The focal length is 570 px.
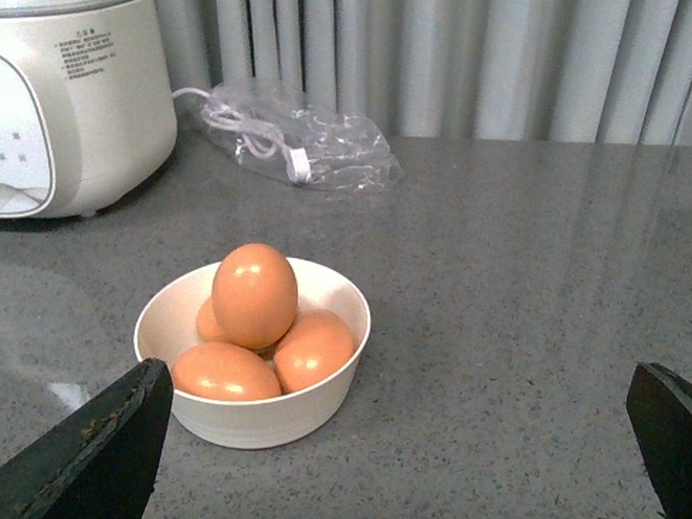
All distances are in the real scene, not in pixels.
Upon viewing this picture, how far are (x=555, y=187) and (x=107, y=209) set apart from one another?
42.1 cm

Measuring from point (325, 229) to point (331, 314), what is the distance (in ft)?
0.58

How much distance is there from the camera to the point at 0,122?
395 mm

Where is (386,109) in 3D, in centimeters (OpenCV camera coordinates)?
(4.9, -18.4, 69.1)

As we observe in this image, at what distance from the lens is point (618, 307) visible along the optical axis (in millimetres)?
381

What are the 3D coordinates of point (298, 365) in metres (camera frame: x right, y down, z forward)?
(-0.023, 0.051, 0.275)

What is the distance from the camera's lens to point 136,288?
0.39 m

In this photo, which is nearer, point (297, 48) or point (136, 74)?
point (136, 74)

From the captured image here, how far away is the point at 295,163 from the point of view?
539 millimetres

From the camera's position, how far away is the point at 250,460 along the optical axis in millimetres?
271

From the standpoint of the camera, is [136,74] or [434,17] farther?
[434,17]

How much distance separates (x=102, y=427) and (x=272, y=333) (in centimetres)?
20.2

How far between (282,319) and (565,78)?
1.722 feet

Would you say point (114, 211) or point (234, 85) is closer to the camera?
point (114, 211)

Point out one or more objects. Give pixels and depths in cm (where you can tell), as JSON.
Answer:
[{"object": "top egg", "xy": [254, 294], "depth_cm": 26.9}, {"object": "cord", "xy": [299, 168]}, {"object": "white bowl", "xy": [301, 407], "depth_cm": 25.4}]

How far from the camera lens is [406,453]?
275 mm

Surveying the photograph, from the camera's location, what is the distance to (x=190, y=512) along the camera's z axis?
0.810 feet

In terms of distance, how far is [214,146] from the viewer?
0.63 meters
